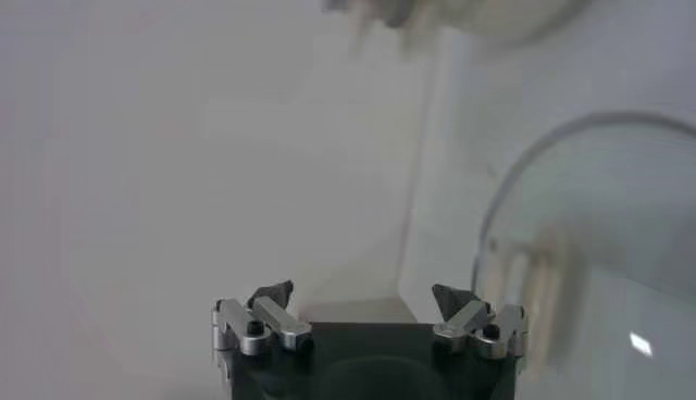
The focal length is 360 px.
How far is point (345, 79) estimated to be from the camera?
0.65 m

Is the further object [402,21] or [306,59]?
[306,59]

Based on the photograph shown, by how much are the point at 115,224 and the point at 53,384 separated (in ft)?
1.10

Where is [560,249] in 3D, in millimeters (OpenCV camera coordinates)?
(182, 41, 306)

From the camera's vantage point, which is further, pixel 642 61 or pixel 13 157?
pixel 13 157

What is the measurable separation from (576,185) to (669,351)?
0.432 feet

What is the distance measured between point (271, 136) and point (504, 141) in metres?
0.41

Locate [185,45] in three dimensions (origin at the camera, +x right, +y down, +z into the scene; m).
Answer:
(-0.283, -0.269, 0.610)

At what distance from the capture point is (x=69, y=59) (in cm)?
58.6

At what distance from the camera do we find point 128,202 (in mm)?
639

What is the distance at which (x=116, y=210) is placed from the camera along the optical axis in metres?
0.64

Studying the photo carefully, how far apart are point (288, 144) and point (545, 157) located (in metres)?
0.44

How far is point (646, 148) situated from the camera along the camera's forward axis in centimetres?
24.0

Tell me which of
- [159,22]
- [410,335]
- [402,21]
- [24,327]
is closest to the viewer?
[410,335]

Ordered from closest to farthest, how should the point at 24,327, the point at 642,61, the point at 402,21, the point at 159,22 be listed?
the point at 642,61 < the point at 402,21 < the point at 159,22 < the point at 24,327

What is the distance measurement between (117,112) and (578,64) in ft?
2.21

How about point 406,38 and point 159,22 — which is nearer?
point 406,38

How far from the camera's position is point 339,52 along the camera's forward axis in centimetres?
64.2

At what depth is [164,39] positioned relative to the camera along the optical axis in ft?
1.96

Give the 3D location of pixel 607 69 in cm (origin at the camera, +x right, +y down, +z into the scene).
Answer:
(20.1, -10.3, 27.6)

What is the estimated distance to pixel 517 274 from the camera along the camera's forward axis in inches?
14.17

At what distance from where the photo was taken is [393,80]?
0.66 meters

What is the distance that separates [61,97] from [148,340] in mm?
461
